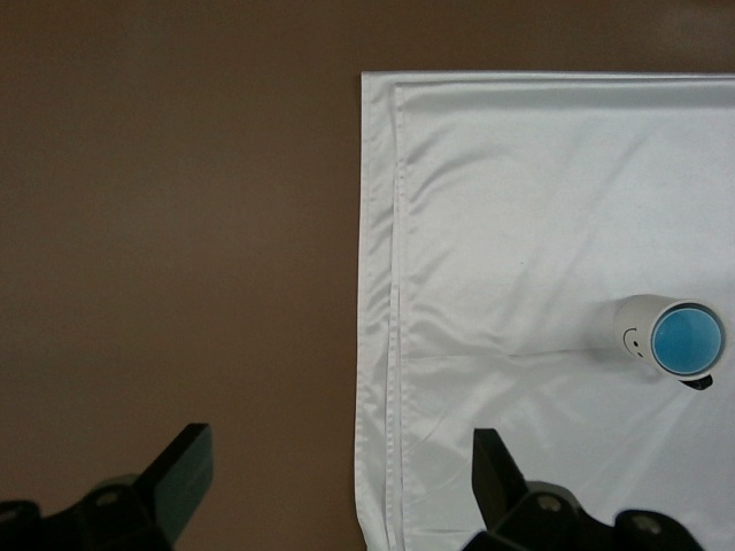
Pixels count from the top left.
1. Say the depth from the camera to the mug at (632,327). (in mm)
About 551mm from the camera.
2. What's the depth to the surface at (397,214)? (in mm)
Somewhere near 581mm.
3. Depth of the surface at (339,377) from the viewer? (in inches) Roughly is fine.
It's roughly 24in from the lens.
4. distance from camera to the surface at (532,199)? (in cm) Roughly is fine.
Approximately 58cm.
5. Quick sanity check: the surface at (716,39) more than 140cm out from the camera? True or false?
false
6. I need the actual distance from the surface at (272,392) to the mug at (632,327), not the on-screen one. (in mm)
About 471mm.
